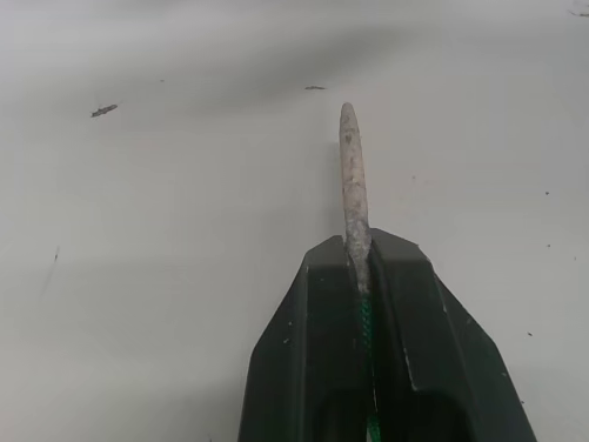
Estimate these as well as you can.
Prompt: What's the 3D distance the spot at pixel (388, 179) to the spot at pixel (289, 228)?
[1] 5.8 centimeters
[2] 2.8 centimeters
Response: 2

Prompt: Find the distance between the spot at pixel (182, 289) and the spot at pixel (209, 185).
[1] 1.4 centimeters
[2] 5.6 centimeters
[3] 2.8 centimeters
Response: 3

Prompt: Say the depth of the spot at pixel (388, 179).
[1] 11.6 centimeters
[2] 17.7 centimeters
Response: 1

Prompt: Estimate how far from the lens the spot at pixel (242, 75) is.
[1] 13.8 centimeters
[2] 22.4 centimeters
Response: 1

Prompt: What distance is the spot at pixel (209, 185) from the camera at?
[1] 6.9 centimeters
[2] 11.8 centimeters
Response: 2

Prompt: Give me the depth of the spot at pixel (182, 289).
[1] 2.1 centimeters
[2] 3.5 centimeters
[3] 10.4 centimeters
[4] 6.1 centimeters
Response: 3

